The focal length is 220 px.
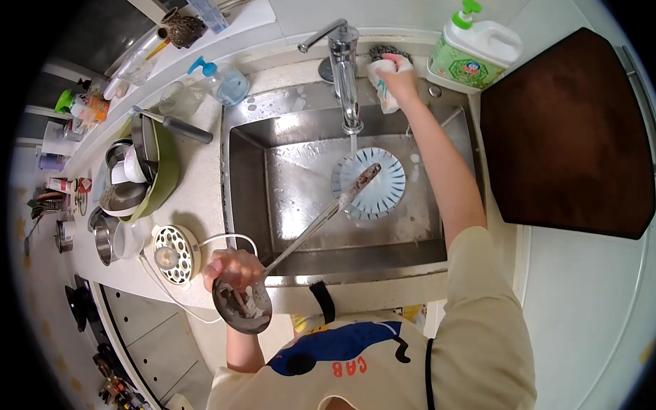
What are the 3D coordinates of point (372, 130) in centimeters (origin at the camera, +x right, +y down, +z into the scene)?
(13.6, -23.2, 64.9)

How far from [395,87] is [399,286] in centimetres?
39.0

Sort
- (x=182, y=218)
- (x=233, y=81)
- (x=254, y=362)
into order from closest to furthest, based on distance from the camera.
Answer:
1. (x=254, y=362)
2. (x=233, y=81)
3. (x=182, y=218)

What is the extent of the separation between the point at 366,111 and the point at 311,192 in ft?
1.007

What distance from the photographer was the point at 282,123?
65.0 cm

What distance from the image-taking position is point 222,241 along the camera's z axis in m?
0.478

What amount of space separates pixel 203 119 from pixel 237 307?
0.470 m

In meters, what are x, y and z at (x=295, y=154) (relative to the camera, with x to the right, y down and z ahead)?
(-0.102, -0.157, 0.662)

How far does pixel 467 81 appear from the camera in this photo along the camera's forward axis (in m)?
0.353

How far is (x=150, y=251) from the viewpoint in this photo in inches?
20.63

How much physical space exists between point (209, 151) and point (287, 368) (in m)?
0.489

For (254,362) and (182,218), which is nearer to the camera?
(254,362)

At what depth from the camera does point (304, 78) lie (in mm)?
449

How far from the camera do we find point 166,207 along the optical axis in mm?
499

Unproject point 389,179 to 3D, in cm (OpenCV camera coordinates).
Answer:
(16.2, -6.8, 57.0)

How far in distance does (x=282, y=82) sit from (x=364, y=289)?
19.84 inches

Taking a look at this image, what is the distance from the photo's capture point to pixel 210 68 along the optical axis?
33.9cm

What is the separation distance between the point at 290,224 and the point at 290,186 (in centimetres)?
11.9

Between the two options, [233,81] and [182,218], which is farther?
[182,218]

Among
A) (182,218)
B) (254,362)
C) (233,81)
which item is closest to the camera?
(254,362)

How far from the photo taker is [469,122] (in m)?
0.416

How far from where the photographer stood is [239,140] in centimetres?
51.4
